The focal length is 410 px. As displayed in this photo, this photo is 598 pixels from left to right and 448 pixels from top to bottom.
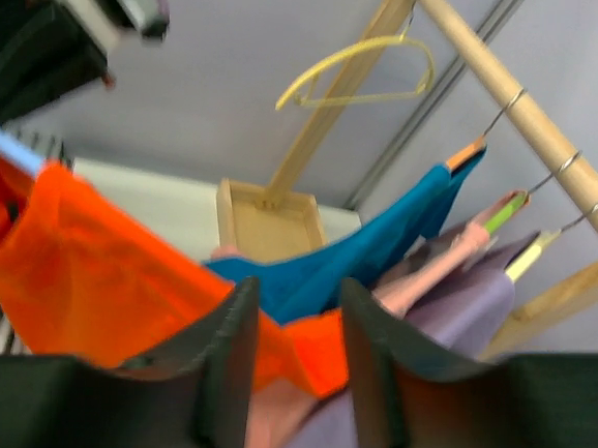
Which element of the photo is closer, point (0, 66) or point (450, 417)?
point (450, 417)

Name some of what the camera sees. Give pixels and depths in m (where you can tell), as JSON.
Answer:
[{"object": "bare yellow hanger", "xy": [358, 49]}, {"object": "orange cloth", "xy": [322, 354], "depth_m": 0.313}]

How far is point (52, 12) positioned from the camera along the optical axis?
0.283 m

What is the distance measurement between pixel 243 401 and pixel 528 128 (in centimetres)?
41.3

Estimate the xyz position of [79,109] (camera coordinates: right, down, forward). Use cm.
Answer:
(-43.7, -22.8, 81.0)

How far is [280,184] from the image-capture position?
0.922m

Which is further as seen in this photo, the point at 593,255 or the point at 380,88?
the point at 380,88

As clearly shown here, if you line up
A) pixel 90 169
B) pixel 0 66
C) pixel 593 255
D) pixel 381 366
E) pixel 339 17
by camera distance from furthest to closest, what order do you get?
pixel 90 169 → pixel 339 17 → pixel 593 255 → pixel 0 66 → pixel 381 366

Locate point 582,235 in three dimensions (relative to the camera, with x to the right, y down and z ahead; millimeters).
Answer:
(439, 18, 614)

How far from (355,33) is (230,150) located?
371mm

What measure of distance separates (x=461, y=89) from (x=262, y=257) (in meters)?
0.554

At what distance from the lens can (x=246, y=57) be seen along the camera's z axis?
0.780 m

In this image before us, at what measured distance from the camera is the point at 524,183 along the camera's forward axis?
0.710 metres

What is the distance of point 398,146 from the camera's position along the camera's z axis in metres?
0.999

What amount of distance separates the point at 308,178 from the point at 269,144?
15.9cm

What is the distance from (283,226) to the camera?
3.193 ft

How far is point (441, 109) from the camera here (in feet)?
2.965

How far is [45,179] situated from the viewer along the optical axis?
23.2 centimetres
